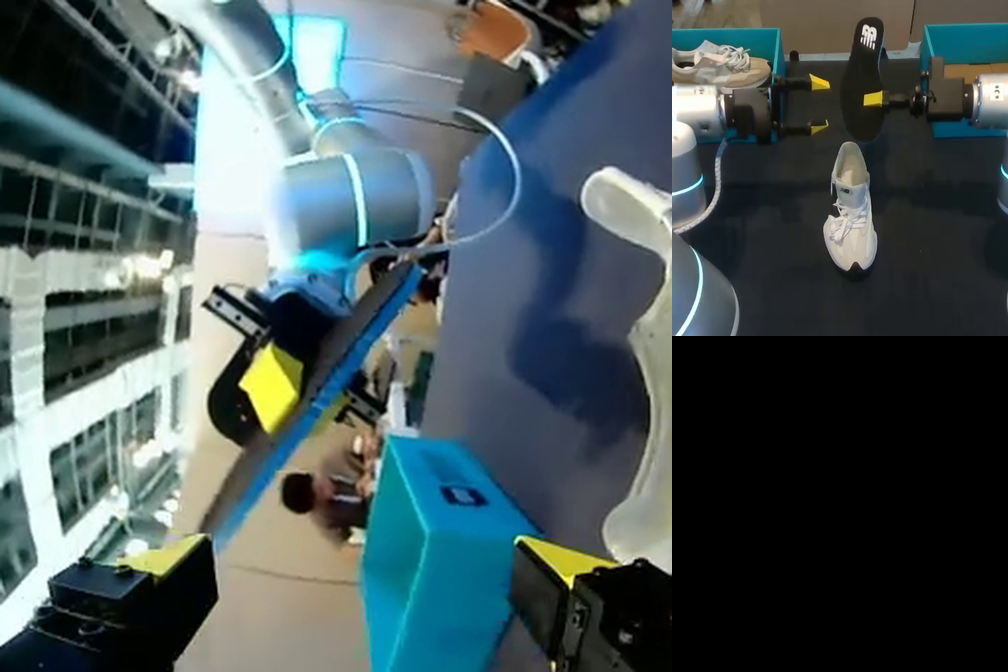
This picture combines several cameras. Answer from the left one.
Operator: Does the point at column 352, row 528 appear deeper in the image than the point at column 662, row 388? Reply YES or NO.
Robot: YES
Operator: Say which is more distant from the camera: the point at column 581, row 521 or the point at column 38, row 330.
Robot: point at column 38, row 330
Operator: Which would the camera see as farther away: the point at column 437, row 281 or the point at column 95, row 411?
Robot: point at column 95, row 411
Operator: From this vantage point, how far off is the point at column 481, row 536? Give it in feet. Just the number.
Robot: 1.3
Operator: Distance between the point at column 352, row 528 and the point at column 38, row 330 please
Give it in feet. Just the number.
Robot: 12.2
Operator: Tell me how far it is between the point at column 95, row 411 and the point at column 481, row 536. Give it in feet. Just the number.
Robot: 17.7
